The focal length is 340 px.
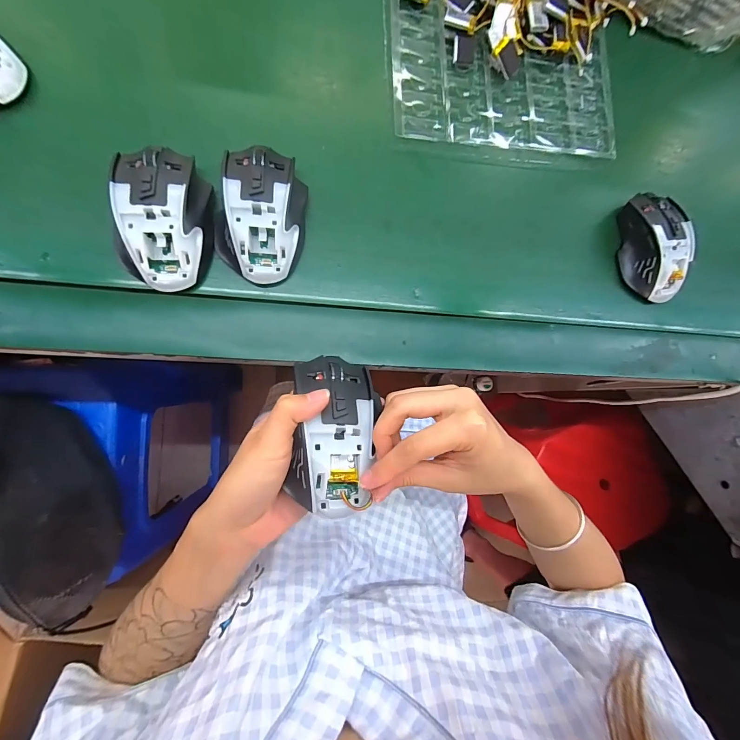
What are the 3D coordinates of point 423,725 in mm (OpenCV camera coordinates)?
(32, 211, 203)

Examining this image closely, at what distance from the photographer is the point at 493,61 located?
14.23 inches

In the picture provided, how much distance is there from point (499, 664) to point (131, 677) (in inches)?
11.03

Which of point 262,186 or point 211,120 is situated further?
point 211,120

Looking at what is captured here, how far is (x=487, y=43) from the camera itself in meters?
0.357

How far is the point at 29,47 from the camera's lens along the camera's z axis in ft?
1.808

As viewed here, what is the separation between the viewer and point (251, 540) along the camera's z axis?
0.724ft

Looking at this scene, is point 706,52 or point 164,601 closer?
point 164,601

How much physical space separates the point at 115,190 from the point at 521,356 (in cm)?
37.4

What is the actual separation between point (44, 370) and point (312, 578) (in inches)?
17.23

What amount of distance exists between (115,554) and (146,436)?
16.2 centimetres

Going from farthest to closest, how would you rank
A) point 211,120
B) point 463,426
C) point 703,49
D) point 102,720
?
point 211,120, point 703,49, point 102,720, point 463,426

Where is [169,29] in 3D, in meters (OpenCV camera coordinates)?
(-0.308, -0.525, 0.527)

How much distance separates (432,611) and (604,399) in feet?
1.877

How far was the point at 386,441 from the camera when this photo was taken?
8.71 inches

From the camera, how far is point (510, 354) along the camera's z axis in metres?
0.341

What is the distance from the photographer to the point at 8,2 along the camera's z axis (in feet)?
1.655

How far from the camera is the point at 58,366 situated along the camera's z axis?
444 mm

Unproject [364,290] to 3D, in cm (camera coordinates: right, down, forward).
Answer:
(-0.6, -7.6, 32.8)

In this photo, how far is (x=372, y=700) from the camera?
0.216 metres

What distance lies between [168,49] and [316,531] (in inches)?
30.04

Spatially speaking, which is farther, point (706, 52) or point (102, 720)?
point (706, 52)

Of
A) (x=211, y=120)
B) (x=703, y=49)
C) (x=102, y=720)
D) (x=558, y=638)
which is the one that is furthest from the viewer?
(x=211, y=120)
